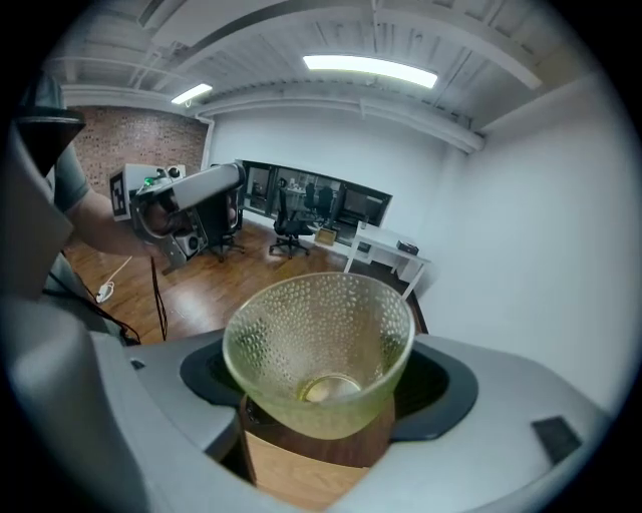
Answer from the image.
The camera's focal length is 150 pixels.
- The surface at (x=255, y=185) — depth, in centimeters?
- 301.9 cm
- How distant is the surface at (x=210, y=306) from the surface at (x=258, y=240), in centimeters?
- 145.8 cm
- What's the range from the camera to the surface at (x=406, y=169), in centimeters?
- 187.0 cm
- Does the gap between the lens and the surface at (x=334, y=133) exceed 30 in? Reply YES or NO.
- YES
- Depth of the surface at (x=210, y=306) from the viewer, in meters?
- 1.123 m
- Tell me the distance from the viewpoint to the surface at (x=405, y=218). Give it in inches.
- 84.2 in
